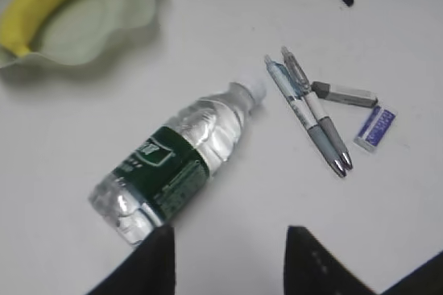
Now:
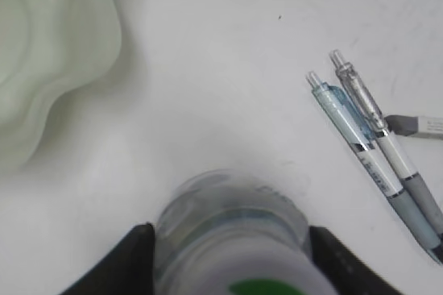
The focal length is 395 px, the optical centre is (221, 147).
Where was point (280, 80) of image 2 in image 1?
[247, 58]
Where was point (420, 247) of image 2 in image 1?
[326, 162]
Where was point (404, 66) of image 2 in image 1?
[328, 60]
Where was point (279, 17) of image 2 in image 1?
[252, 26]
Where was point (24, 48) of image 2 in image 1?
[99, 23]
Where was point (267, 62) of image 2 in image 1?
[240, 48]
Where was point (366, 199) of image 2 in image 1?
[293, 129]
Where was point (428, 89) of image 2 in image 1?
[342, 74]
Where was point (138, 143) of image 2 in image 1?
[153, 80]
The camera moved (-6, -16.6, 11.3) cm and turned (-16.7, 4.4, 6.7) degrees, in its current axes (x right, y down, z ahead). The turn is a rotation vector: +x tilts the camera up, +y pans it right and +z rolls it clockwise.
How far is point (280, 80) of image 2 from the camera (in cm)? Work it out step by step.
Match in image 1: (247, 58)
Lens distortion: small
Corrected for the turn = (247, 58) rotated by (16.7, -4.4, -6.7) degrees = (199, -76)
Parallax in y = -76 − 80 = -156 px
Pixels from centre = -76 − 147 = -223 px
Depth = (focal length × move down − pixels from centre × move ahead) / parallax = (395 × (-16.6) − (-223) × 11.3) / (-156) = (-6557 − (-2519.9)) / (-156) = -4037.1 / (-156) = 25.9 cm
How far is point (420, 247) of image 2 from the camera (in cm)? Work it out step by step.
Match in image 1: (326, 162)
Lens distortion: small
Corrected for the turn = (326, 162) rotated by (16.7, -4.4, -6.7) degrees = (291, 35)
Parallax in y = 35 − 247 = -212 px
Pixels from centre = 35 − 147 = -112 px
Depth = (focal length × move down − pixels from centre × move ahead) / parallax = (395 × (-16.6) − (-112) × 11.3) / (-212) = (-6557 − (-1265.6)) / (-212) = -5291.4 / (-212) = 25.0 cm
